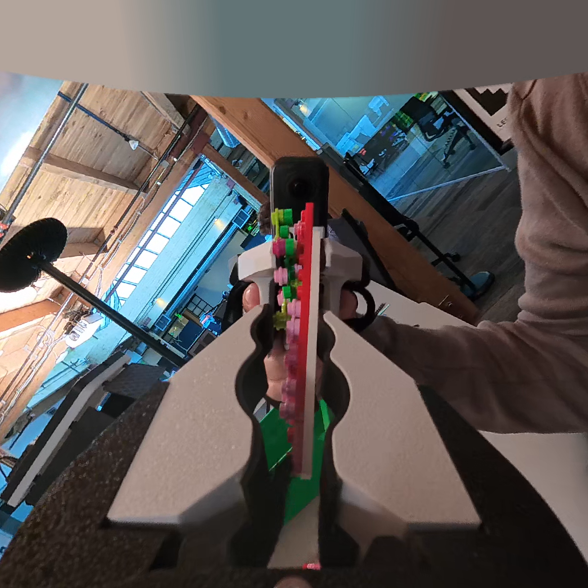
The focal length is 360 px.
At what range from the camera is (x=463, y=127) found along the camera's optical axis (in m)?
4.154

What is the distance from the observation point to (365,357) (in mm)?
104

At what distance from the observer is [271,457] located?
75.7 centimetres

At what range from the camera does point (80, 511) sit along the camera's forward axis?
0.059 metres

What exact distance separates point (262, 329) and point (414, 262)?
1.935 meters

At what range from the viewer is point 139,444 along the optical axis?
0.238 ft

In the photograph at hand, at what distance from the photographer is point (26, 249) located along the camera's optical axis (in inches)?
62.60

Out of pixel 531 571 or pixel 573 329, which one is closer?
pixel 531 571

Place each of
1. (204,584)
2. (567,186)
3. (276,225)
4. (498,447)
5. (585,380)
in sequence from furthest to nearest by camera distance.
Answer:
(498,447) → (585,380) → (567,186) → (276,225) → (204,584)

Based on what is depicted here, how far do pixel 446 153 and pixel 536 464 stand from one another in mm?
4659

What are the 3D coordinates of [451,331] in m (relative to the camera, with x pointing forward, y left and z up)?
(0.310, -0.135, -0.035)

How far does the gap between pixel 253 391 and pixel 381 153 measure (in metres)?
5.311

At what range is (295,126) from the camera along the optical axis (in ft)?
15.976

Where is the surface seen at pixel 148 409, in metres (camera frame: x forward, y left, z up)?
(0.082, 0.035, -0.028)

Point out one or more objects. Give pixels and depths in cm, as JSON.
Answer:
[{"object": "grey sleeve", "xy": [536, 337], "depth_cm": 29.5}]

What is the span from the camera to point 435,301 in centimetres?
199.1

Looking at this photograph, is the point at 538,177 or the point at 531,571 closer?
the point at 531,571

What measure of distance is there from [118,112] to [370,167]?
317.7cm
